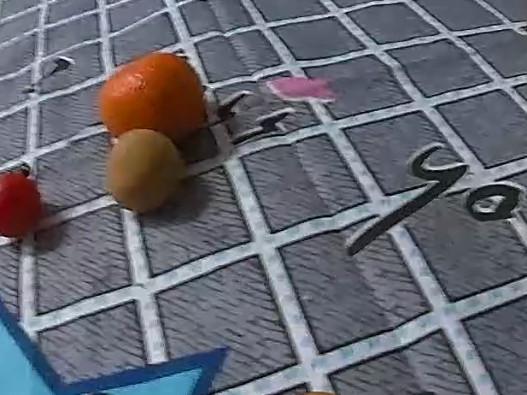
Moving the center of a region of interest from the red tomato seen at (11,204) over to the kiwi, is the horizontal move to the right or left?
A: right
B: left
A
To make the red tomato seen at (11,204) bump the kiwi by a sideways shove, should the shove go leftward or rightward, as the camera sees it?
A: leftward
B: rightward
B
